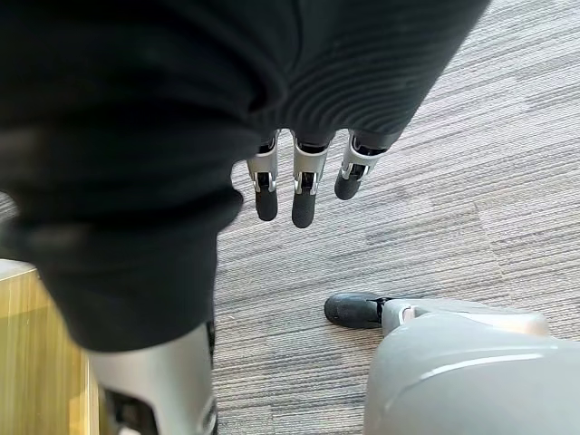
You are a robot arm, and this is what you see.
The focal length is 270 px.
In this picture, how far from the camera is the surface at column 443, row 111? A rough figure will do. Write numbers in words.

five hundred sixty-one millimetres

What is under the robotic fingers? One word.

Carpet

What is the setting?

It is an indoor space with a grey, streaky carpet.

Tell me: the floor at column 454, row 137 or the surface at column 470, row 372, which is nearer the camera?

the surface at column 470, row 372

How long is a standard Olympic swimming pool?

50 metres

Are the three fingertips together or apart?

Slightly apart

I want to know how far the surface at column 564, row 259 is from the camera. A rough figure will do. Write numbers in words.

four hundred forty-nine millimetres

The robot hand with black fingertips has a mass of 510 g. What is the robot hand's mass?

The robot hand has a mass of 510 g.

